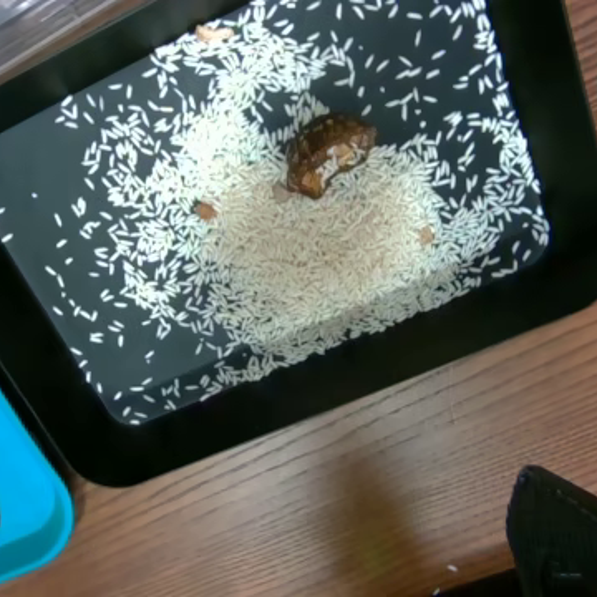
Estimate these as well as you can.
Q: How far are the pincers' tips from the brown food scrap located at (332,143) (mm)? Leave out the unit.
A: 167
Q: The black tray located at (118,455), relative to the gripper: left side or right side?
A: left
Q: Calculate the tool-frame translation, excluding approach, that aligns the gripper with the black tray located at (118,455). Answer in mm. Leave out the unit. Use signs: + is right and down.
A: [-71, 125]
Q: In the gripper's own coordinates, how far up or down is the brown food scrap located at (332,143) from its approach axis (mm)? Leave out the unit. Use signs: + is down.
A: -36
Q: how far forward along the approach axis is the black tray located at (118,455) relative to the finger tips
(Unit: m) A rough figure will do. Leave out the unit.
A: 0.15
